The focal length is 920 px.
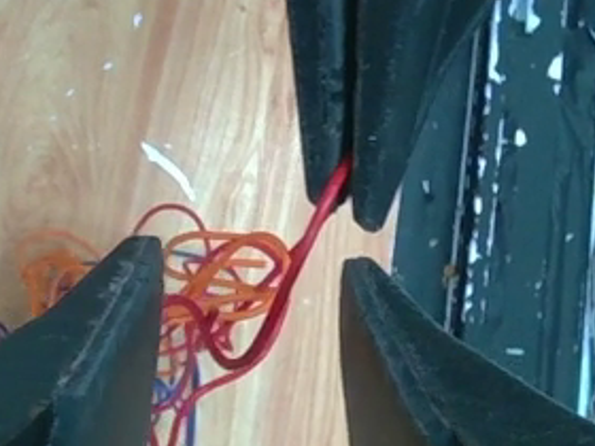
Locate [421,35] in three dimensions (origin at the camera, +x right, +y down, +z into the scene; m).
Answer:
(0.019, -0.029, 0.139)

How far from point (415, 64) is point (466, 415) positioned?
0.07 metres

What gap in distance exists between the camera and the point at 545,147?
0.47 m

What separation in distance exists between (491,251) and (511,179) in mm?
38

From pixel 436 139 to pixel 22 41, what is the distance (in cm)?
20.4

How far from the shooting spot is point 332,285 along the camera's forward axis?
42.8 centimetres

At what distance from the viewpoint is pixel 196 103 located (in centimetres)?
42.1

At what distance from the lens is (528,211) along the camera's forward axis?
460 mm

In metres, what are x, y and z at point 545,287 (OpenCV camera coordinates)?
(0.120, 0.031, 0.457)

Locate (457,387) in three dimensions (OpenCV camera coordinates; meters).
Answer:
(0.016, 0.016, 0.092)

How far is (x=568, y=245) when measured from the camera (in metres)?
0.46

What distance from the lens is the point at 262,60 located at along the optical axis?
17.02 inches

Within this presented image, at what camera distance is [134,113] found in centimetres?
41.2

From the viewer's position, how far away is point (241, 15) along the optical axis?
43.2 centimetres

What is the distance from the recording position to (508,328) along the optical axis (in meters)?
0.45

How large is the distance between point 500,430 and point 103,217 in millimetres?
339
